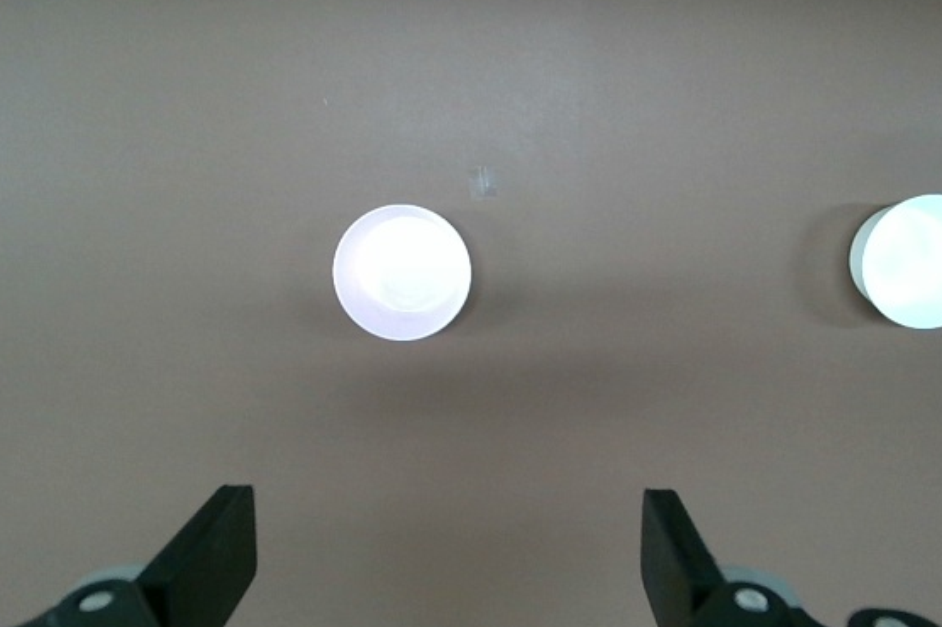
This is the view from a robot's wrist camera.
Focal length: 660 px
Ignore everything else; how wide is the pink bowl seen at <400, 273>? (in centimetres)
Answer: around 12.4 centimetres
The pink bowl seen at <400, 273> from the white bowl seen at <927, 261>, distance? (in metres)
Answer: around 0.484 metres
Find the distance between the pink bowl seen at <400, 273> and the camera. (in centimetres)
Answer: around 60.7 centimetres
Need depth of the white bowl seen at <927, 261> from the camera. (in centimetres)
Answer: around 59.7 centimetres
